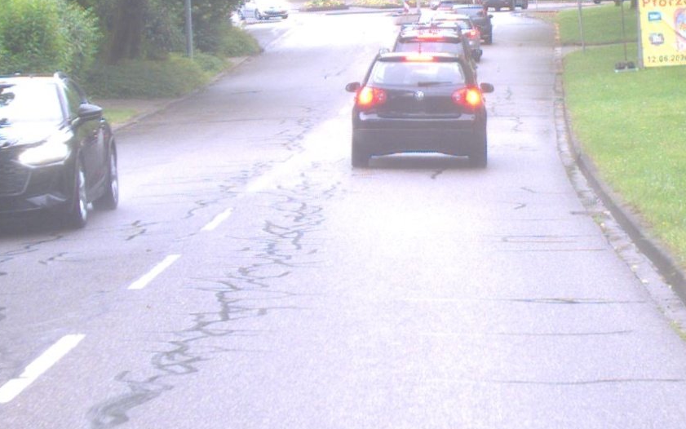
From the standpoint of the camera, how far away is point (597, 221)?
80.7 ft

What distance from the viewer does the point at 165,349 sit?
48.3 feet

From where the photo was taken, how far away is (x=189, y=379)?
13.2 metres

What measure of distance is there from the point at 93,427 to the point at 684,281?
25.0 ft

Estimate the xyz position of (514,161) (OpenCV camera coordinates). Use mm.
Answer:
(2174, -662, 35521)

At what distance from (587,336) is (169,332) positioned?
229cm

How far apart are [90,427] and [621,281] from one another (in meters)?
7.31

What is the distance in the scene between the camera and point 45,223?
2607 cm

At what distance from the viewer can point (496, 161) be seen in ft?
116

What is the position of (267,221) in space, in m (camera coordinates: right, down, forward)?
(-0.67, 0.06, 24.72)

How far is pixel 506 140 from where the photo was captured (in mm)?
35001

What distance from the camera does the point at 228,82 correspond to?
7443cm

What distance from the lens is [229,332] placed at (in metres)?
15.8

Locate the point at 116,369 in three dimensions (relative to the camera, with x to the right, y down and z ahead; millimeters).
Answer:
(-1111, 756, 13770)

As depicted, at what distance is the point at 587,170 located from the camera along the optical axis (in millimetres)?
33578

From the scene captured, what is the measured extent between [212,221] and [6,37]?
1727 cm
